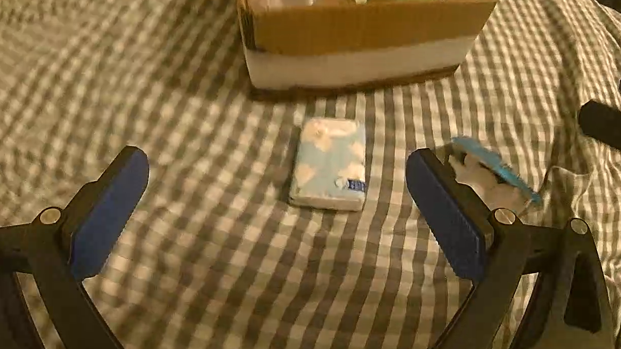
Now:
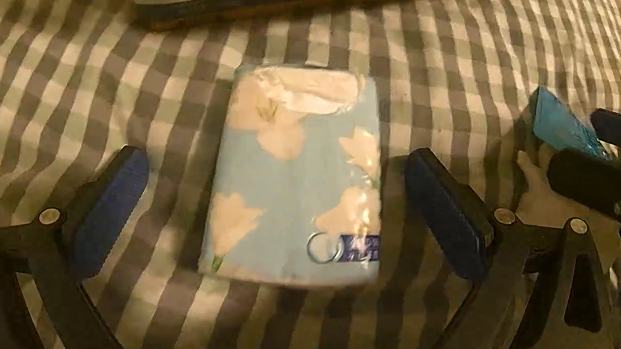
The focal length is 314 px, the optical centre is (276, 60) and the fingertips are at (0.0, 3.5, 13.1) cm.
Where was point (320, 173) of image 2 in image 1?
[339, 157]
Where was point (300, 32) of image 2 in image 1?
[331, 104]
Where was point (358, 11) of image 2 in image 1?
[361, 94]
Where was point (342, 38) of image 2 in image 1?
[352, 108]
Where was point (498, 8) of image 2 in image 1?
[446, 88]
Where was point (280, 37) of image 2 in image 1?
[322, 107]
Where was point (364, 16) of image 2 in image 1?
[363, 97]
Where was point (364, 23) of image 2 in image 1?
[363, 100]
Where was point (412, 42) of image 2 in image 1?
[388, 109]
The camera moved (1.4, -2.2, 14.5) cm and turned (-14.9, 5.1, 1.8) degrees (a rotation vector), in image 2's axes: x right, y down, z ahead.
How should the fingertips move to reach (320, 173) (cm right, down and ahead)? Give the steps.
Match in image 1: (339, 157)
Lens distortion: small
Corrected for the turn = (339, 157) rotated by (14.9, -5.1, -1.8) degrees = (310, 70)
Shift in y = 70 − 173 = -103 px
Pixels from centre = 70 − 60 = 10 px
Depth = (focal length × move down − pixels from centre × move ahead) / shift = (314 × (-2.2) − 10 × 14.5) / (-103) = (-690.8 − 145) / (-103) = -835.8 / (-103) = 8.1 cm
Right of the camera ≈ 1.2 cm
Down from the camera ≈ 3.1 cm
Offset = (right, down, depth) − fingertips = (1.2, 3.1, 8.1) − (0.0, 3.5, 13.1) = (1.2, -0.4, -5.0) cm
Between the fingers? maybe
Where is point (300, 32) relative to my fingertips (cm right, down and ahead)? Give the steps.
Match in image 1: (331, 104)
Lens distortion: too large to triangulate
Depth by eye ≈ 13.7 cm
Right of the camera = (x − centre x) × depth / focal length = (300 − 276) × 13.7 / 314 = 1.0 cm
Down from the camera = (y − centre y) × depth / focal length = (32 − 60) × 13.7 / 314 = -1.2 cm
Offset = (right, down, depth) − fingertips = (1.0, -1.2, 13.7) − (0.0, 3.5, 13.1) = (1.0, -4.7, 0.6) cm
Between the fingers? no
